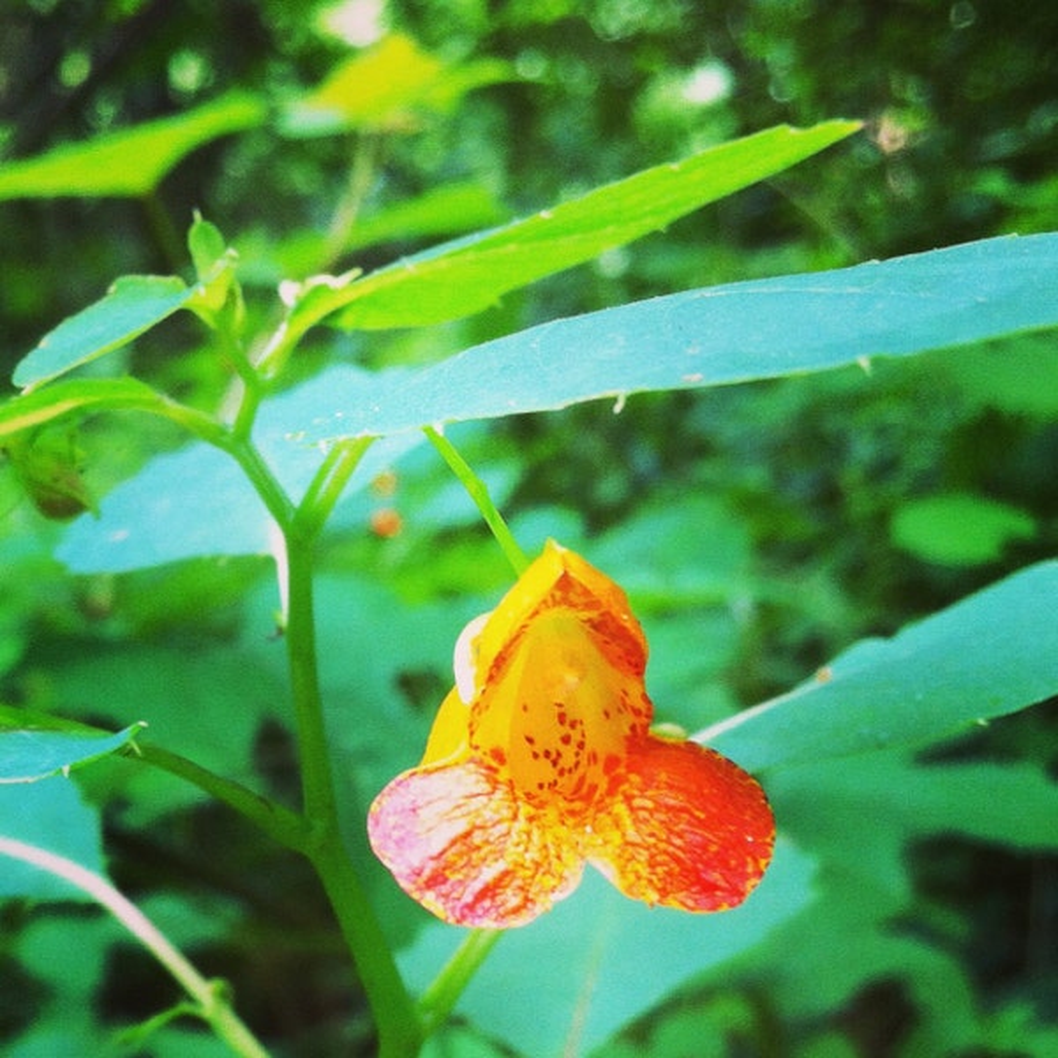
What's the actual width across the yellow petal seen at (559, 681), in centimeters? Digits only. 1.0
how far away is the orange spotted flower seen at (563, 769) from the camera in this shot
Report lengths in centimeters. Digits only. 10.5
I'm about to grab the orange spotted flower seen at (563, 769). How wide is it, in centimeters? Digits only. 2.1
